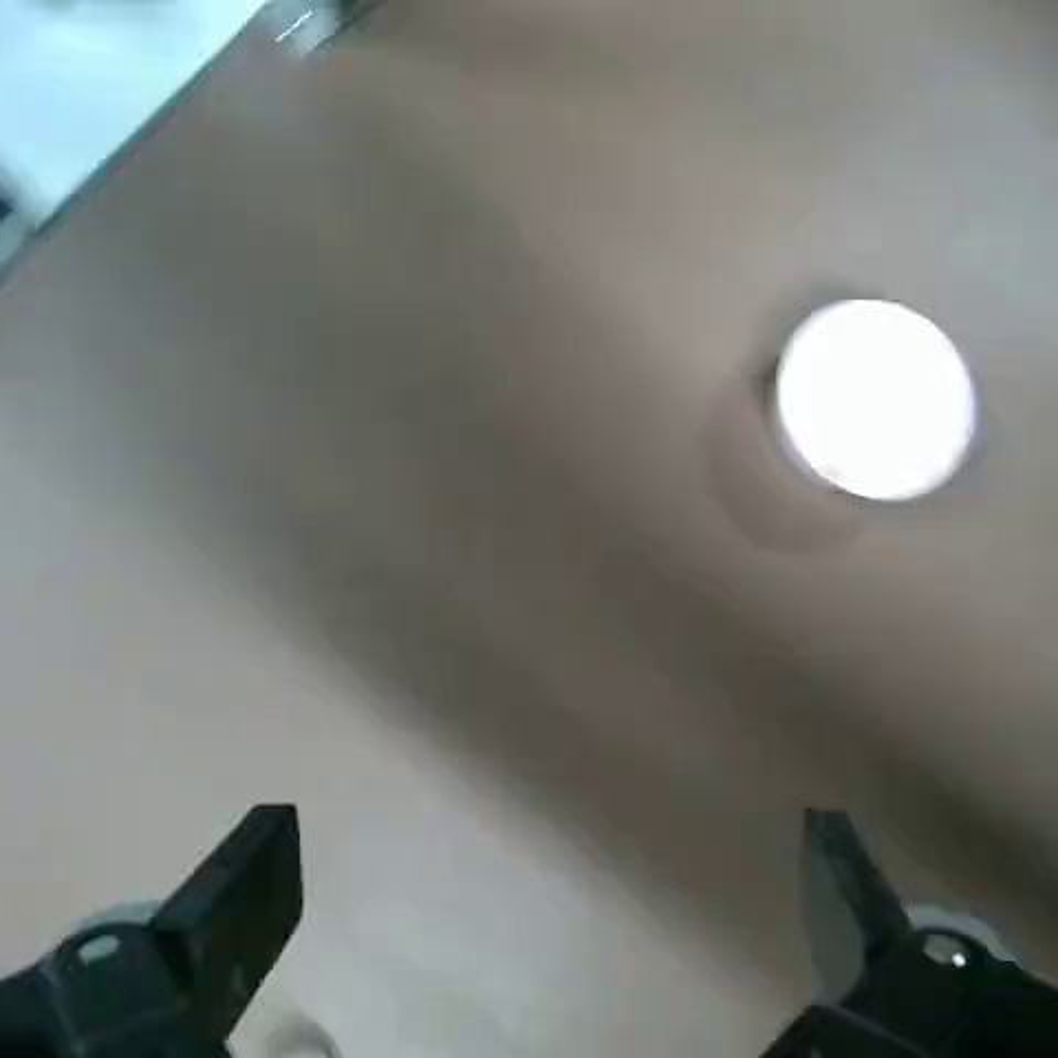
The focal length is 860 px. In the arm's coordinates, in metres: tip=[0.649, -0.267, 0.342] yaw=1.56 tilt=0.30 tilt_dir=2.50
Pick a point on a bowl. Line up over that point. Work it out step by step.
Bowl: pixel (873, 400)
Spot straight below the gripper: (492, 695)
Offset right in the picture ~ 0.230 m
Offset up in the picture ~ 0.179 m
Picture right, in the arm's axes = (cos(yaw), sin(yaw)) = (cos(1.56), sin(1.56)) = (0.011, 1.000)
Picture up, in the arm's axes = (-sin(yaw), cos(yaw)) = (-1.000, 0.011)
Move = offset right * picture right + offset up * picture up = 0.230 * (0.011, 1.000) + 0.179 * (-1.000, 0.011) = (-0.176, 0.232) m
Goal = tip + move = (0.649, -0.267) + (-0.176, 0.232) = (0.473, -0.035) m
Length of the move = sqrt((-0.176)**2 + 0.232**2) = 0.291 m
Lined up to begin with (within 0.02 m)? 0.291 >= 0.02, so no
